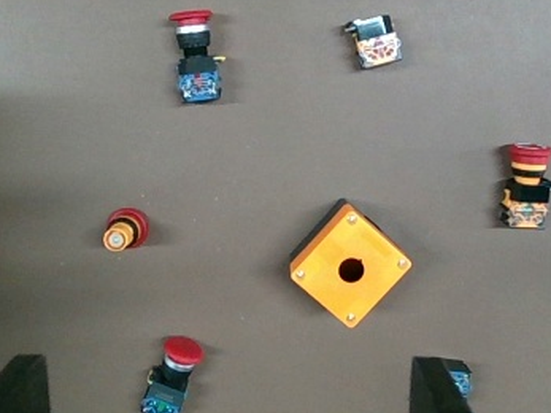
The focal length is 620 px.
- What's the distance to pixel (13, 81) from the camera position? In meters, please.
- 0.551 meters
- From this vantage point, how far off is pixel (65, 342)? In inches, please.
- 23.7 inches
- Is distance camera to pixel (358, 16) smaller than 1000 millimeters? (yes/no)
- Yes
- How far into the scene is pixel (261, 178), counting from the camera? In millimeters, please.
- 570 millimeters
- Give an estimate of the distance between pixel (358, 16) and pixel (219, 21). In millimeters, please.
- 124 millimeters
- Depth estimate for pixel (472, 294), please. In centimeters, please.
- 59.4 centimeters
